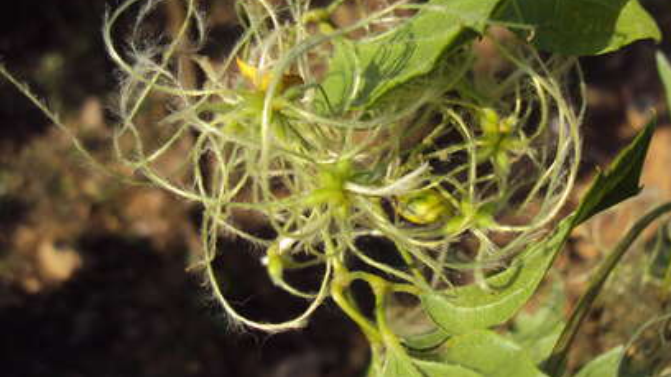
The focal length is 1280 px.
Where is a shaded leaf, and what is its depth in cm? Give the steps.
Location: (536, 255)
Edges: (448, 331), (653, 130)
Size in the image = sqrt((653 - 448)^2 + (331 - 130)^2) = 287 px
True size: about 4.2 cm
Distance = focal length * true size / size in the image = 1280 * 4.2 / 287 = 18.7 cm
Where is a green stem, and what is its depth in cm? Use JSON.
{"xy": [601, 280], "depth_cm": 20.8}
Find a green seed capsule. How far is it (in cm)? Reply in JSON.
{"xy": [423, 208], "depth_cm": 19.8}
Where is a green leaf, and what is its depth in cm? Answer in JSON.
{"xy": [481, 0], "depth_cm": 17.4}
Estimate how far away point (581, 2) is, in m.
0.188
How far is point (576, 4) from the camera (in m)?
0.188
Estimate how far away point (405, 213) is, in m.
0.200
